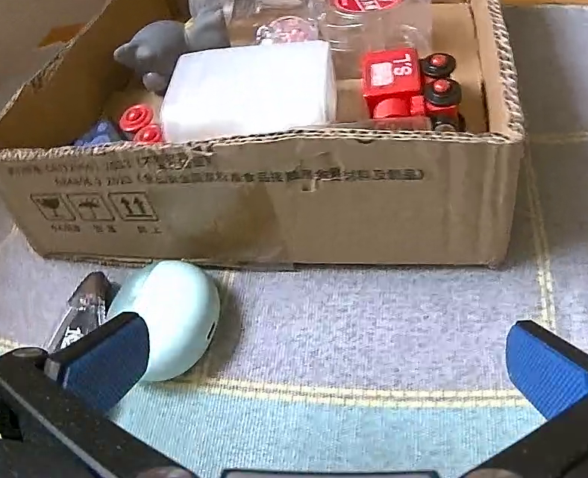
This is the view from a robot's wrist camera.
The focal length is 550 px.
For this image, determine the depth of the white plastic box at <247, 91>. In millimetres, please.
around 264 millimeters
Judging from the image, how far is the grey toy animal at <158, 49> from the red toy train at <409, 88>? In millimetres, please.
around 157 millimeters
What's the as-the-crow-flies distance from point <118, 77> to the mint-green case at <173, 322>? In millimetres, please.
around 206 millimeters
700 millimeters — is the grey toy animal at <158, 49> closer than that to the camera? (yes/no)
yes
For my depth test, please say which of the mint-green case at <173, 322> and point <556, 20> is the farther object.
point <556, 20>
From the camera's point of view, how much farther is the red toy train at <409, 88> than the cardboard box at <273, 203>? In millimetres, please.
around 35 millimeters
Measured from the camera, is point <5, 1> farther than the nail clipper at <80, 307>? (yes/no)
yes
Guess how far point <118, 77> is from the lens. In millimetres, please.
around 358 millimeters
